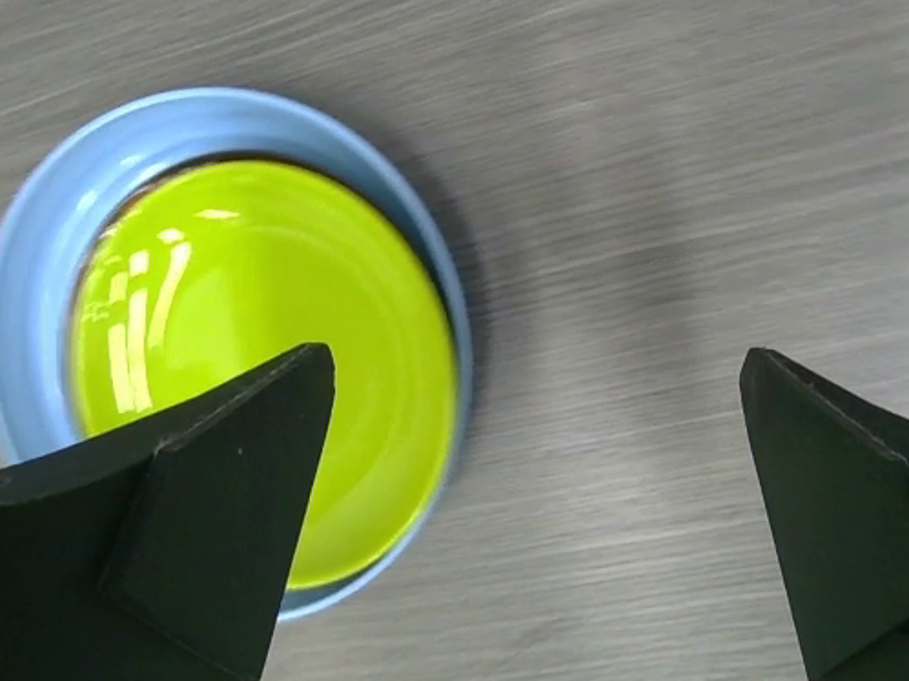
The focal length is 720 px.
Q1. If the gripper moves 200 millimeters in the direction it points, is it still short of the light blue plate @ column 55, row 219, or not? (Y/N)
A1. N

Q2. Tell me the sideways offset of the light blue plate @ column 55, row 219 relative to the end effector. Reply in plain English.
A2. The lateral shift required before the jaws line up with the light blue plate @ column 55, row 219 is 0.189 meters left.

